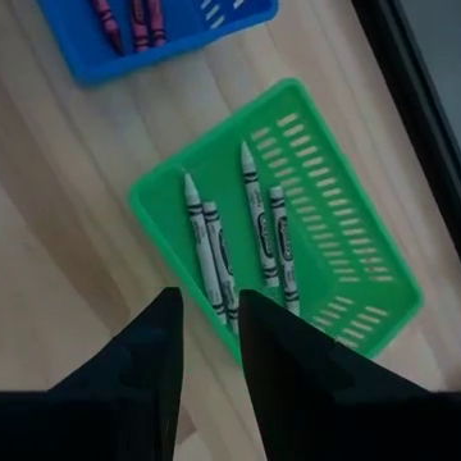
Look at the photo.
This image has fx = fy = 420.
### Sweeping a ruler's edge top-to-bottom across the picture, which object does it meet first, the white crayon at (250, 170) or the magenta crayon at (115, 37)?
the magenta crayon

### If the robot finishes with the magenta crayon at (115, 37) and moves on to the white crayon at (250, 170), is its sideways motion in the image to the right or left?
right

### In a NumPy image array indexed as img[row, col] with row 0 at the top, is the row index of the magenta crayon at (115, 37) larger than that of the white crayon at (250, 170)?
no

### If I nudge the magenta crayon at (115, 37) away from the white crayon at (250, 170), which way does it travel in the photo, right or left?
left

